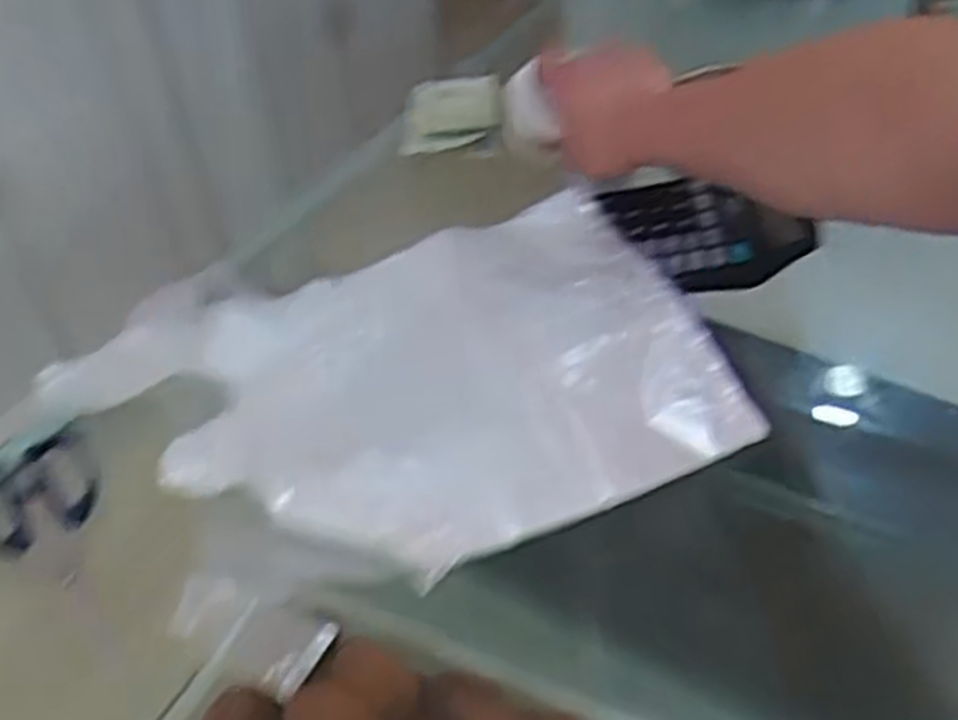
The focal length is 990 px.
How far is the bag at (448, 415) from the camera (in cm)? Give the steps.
Opposite edges: (39, 378), (766, 434)
True size ≈ 44.3 cm
Size in the image = √((766 - 39)² + (434 - 378)²) = 729 px
Distance from the camera = focal length · true size / size in the image = 990 · 44.3 / 729 = 60.2 cm
